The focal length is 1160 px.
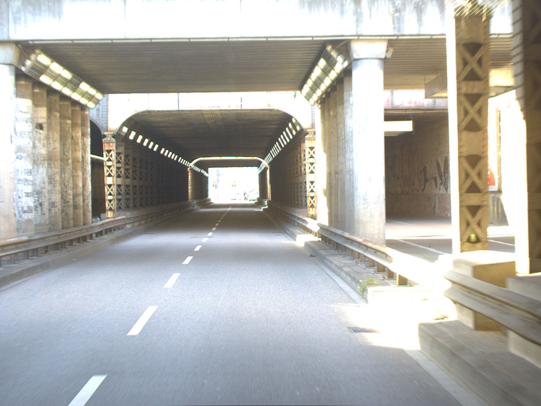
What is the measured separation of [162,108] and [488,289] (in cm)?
3512

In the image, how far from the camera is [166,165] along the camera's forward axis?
67.1 m

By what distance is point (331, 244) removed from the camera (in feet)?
103

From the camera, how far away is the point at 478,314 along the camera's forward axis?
10.9 m

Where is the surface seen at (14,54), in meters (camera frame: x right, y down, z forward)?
(-5.34, -3.07, 24.11)

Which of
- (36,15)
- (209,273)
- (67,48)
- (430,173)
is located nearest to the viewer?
(209,273)

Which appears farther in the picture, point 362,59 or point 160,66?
point 160,66

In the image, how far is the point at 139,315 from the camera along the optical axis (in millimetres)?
14801

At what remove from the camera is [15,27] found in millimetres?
23774

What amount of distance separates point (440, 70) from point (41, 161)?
10.8 m

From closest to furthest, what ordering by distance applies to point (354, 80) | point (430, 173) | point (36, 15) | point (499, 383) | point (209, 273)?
1. point (499, 383)
2. point (209, 273)
3. point (36, 15)
4. point (354, 80)
5. point (430, 173)

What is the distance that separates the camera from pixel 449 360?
10356mm

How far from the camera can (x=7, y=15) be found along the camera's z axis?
2375 cm

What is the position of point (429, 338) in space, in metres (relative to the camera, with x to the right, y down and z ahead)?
(1.60, 1.35, 11.66)

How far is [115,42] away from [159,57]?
10.3 ft

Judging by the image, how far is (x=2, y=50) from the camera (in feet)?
79.0

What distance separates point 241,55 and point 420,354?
1600cm

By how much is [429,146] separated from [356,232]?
104 ft

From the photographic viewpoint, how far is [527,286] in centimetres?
947

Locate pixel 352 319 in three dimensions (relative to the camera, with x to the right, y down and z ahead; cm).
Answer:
(104, 147, 1474)

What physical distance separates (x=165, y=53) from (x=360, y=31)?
4.93 m

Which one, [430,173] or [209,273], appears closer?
[209,273]

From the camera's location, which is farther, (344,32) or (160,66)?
(160,66)
